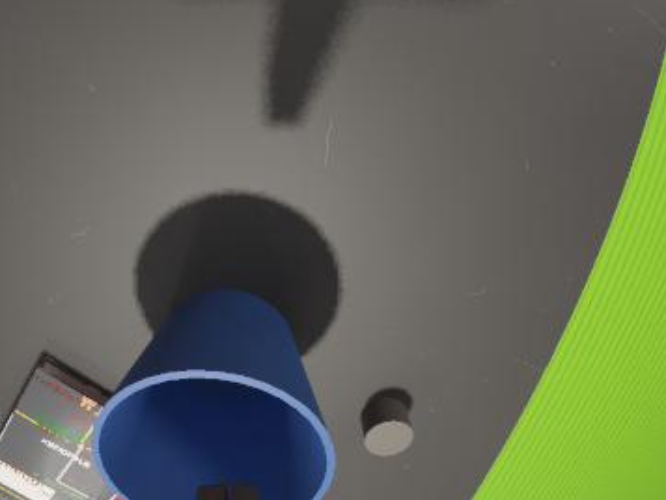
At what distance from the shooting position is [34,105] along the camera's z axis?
0.611 ft

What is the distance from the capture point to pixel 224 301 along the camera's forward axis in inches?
8.49

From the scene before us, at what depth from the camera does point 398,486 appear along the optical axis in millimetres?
298

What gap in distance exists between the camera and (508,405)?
0.909ft

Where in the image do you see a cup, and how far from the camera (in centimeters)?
(215, 415), 24.1 centimeters

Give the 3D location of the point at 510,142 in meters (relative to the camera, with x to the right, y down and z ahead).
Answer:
(0.076, -0.046, 0.214)

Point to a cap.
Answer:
(387, 426)

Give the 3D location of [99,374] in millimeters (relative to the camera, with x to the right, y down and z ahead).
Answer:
(-118, 62, 244)

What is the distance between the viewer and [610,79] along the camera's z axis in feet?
0.671

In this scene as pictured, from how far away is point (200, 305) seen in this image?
0.212 meters

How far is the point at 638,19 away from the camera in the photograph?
0.635 feet

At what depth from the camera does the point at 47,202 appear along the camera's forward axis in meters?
0.204
